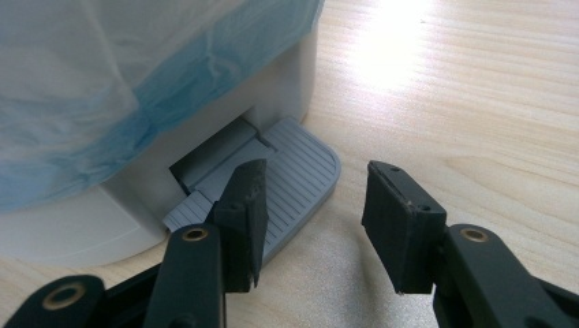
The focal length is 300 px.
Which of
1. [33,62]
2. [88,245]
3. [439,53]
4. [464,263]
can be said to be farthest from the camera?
[439,53]

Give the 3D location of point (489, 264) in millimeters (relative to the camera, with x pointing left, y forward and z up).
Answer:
(-38, 56, -19)

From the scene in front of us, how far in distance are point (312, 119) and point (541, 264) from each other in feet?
0.362

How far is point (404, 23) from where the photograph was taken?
0.201 meters

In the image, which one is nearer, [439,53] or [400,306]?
[400,306]

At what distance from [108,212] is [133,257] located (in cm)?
3.0

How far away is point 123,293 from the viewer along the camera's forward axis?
2.32 inches

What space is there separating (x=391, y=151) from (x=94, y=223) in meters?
0.121

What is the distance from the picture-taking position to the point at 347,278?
4.26 inches

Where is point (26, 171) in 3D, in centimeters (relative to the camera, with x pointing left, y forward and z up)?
(4.8, 5.4, -0.1)

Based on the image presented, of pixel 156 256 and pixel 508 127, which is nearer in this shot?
pixel 156 256

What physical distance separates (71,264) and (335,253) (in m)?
0.089

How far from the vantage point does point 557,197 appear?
0.123m

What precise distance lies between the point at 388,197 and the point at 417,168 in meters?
0.064

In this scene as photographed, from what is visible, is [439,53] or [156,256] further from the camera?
[439,53]

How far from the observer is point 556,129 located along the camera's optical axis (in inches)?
5.63

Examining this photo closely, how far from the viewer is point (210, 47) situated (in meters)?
0.067

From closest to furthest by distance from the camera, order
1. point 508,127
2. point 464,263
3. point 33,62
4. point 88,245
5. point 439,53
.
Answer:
point 33,62 → point 464,263 → point 88,245 → point 508,127 → point 439,53

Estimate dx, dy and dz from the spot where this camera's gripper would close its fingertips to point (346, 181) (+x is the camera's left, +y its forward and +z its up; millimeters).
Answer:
(-16, 18, -1)

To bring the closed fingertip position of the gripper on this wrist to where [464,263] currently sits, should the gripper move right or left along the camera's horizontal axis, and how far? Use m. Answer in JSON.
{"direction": "right", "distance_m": 0.025}

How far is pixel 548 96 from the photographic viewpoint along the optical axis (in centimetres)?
15.6

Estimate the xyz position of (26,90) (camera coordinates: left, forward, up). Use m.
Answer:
(0.035, 0.039, 0.010)

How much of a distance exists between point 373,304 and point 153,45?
0.333ft

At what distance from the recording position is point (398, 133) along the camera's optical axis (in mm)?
146

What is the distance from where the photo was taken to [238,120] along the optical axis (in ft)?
0.384

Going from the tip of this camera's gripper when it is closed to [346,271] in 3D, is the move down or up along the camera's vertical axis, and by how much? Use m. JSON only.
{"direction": "down", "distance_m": 0.033}

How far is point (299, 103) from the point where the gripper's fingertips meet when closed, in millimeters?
36
